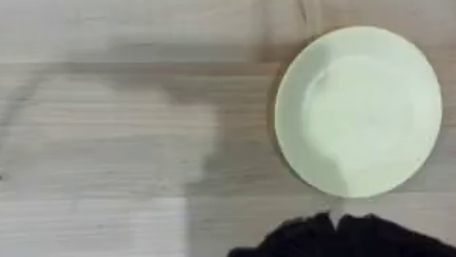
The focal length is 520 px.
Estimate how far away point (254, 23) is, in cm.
34.5
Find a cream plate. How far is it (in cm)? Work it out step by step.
Position in the image: (358, 100)
Edges: (357, 27), (357, 196)
Size in pixels = 196 − 27 = 169 px
True size ≈ 11.4 cm
Distance = focal length × true size / size in pixels = 520 × 11.4 / 169 = 35.1 cm
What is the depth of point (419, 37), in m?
0.35
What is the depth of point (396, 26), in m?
0.35
